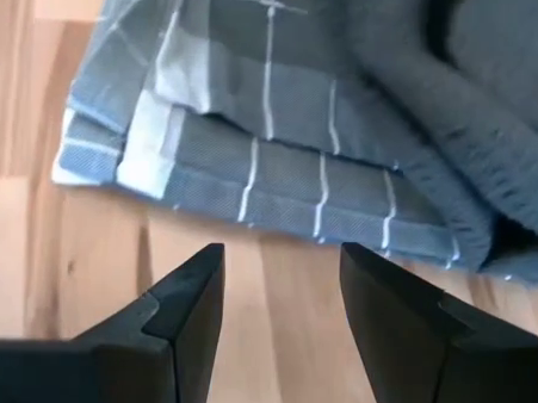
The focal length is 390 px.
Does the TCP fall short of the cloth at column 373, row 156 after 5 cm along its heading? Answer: yep
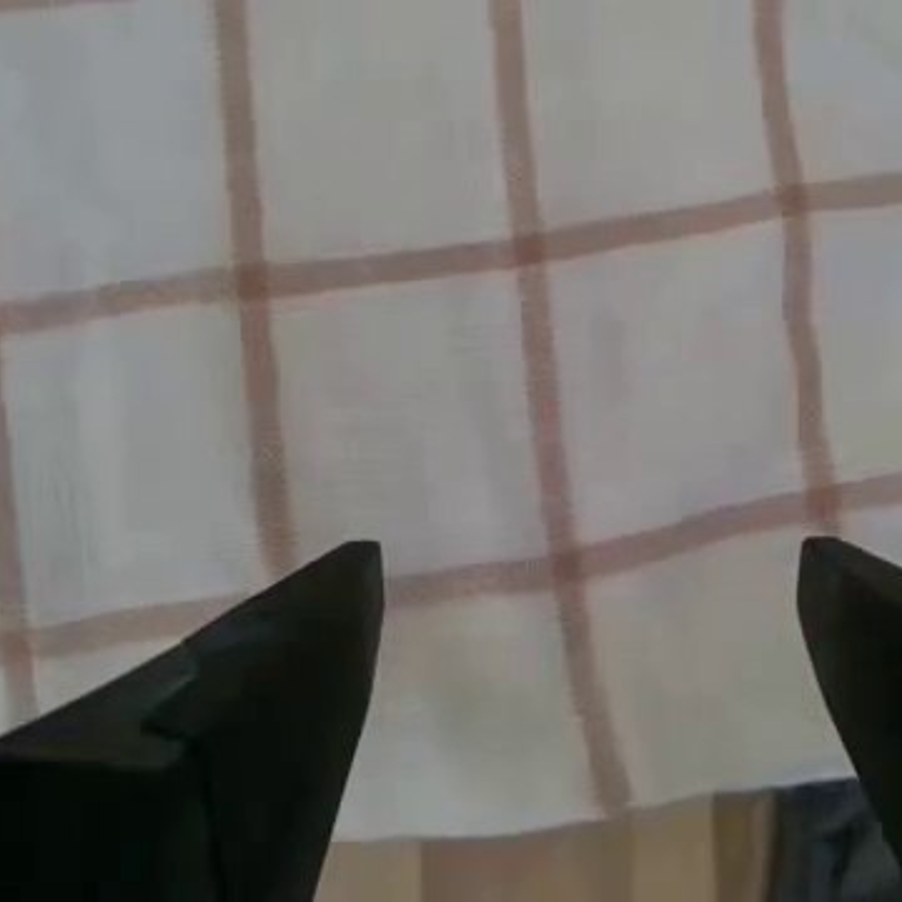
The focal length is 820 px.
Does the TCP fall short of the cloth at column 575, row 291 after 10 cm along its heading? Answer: nope
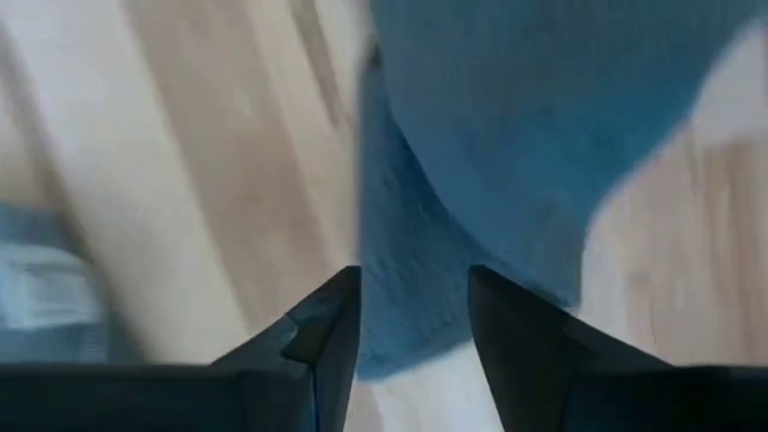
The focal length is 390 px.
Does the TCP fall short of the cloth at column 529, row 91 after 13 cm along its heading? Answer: nope
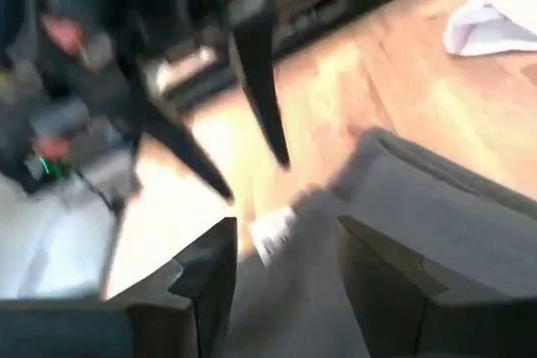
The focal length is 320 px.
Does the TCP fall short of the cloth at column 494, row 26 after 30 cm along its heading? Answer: nope
